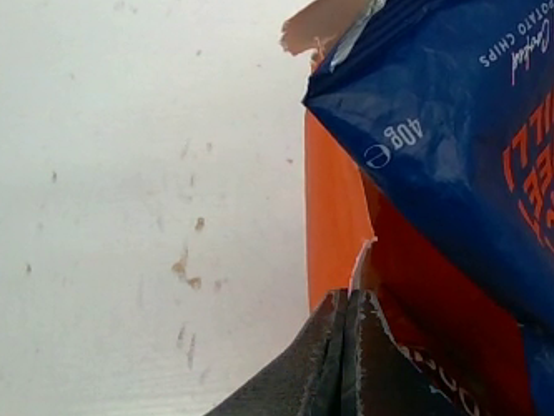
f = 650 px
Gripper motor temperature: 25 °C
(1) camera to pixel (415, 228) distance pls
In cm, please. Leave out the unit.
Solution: 14.0
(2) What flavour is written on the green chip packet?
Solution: The chip packet is blue, not green.
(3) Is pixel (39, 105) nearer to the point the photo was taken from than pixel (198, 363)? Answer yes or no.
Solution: No.
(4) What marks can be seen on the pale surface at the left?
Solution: It has small scattered brownish spots and smudges.
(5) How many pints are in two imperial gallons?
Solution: There are 16 pints in two imperial gallons.
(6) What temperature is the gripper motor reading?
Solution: The gripper motor is reading 25 °C.
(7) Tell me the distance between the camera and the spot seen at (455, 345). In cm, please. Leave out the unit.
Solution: 17.0
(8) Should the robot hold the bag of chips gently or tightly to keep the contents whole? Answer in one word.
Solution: Gently
